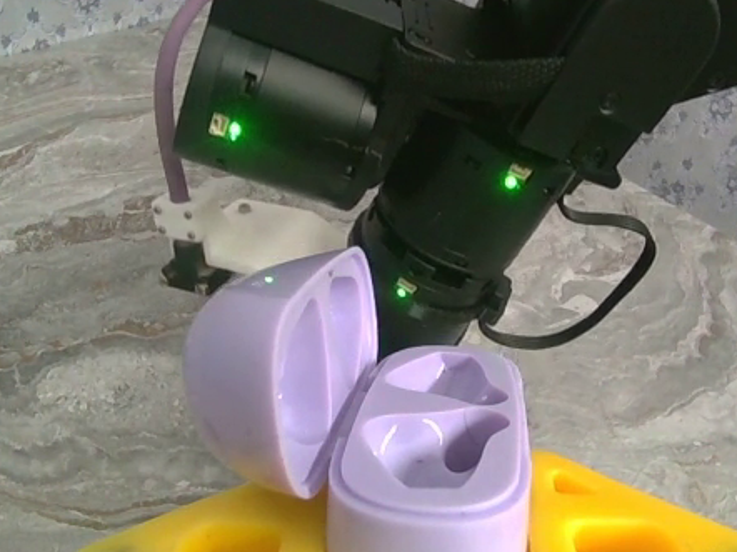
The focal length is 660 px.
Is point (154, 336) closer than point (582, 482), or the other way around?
point (582, 482)

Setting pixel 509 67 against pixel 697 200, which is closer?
pixel 509 67

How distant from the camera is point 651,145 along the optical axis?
712mm

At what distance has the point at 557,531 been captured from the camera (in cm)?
6.7

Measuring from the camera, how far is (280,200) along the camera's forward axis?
51.1 centimetres

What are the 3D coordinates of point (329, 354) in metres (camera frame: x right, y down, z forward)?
(-0.005, 0.009, 0.080)

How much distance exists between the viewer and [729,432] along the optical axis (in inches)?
17.24

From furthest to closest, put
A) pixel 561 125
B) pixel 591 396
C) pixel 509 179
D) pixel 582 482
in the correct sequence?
pixel 591 396
pixel 509 179
pixel 561 125
pixel 582 482

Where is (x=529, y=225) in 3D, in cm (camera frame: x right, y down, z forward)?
(5.4, -1.7, 21.6)

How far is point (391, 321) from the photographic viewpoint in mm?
241

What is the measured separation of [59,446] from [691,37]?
329 mm

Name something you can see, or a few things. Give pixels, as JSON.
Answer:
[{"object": "open charging case", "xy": [427, 486]}]

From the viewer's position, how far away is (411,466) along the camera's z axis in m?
0.07

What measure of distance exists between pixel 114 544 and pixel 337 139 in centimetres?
14.1

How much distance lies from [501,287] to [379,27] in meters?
0.11

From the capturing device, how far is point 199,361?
0.216ft

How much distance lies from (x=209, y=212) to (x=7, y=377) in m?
0.17

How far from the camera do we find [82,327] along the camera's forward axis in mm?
392
